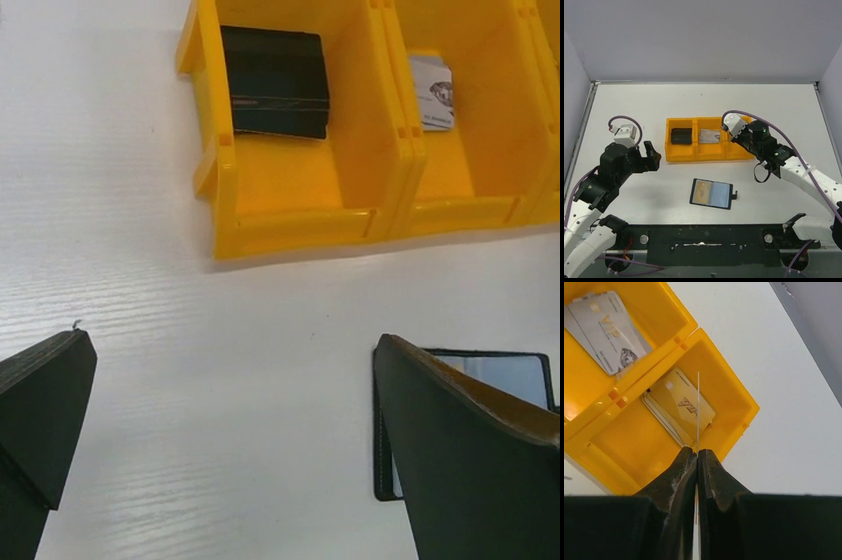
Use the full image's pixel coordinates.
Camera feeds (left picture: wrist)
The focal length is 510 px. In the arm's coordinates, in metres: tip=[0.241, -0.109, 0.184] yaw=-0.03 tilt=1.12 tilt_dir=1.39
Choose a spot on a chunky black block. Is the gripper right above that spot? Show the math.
Chunky black block: at (275, 82)
Going straight down, the gripper lands at: (165, 367)
Gap right in the picture ~ 0.065 m
Gap up in the picture ~ 0.194 m
Picture right, in the arm's axes = (cos(yaw), sin(yaw)) = (cos(-0.03), sin(-0.03)) = (1.000, -0.030)
Picture up, in the arm's axes = (-sin(yaw), cos(yaw)) = (0.030, 1.000)
Move = gap right * picture right + gap up * picture up = 0.065 * (1.000, -0.030) + 0.194 * (0.030, 1.000) = (0.071, 0.192) m
Goal = tip + move = (0.241, -0.109) + (0.071, 0.192) = (0.312, 0.083) m
Length of the move = sqrt(0.071**2 + 0.192**2) = 0.205 m
Lined up (within 0.02 m)? 0.205 >= 0.02, so no
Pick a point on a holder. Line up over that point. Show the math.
Holder: at (511, 376)
Going straight down, the gripper lands at: (165, 367)
Gap right in the picture ~ 0.263 m
Gap up in the picture ~ -0.004 m
Picture right, in the arm's axes = (cos(yaw), sin(yaw)) = (cos(-0.03), sin(-0.03)) = (1.000, -0.030)
Picture up, in the arm's axes = (-sin(yaw), cos(yaw)) = (0.030, 1.000)
Move = gap right * picture right + gap up * picture up = 0.263 * (1.000, -0.030) + (-0.004) * (0.030, 1.000) = (0.263, -0.012) m
Goal = tip + move = (0.241, -0.109) + (0.263, -0.012) = (0.504, -0.121) m
Length of the move = sqrt(0.263**2 + (-0.012)**2) = 0.263 m
Lined up already (within 0.02 m)? 0.263 >= 0.02, so no
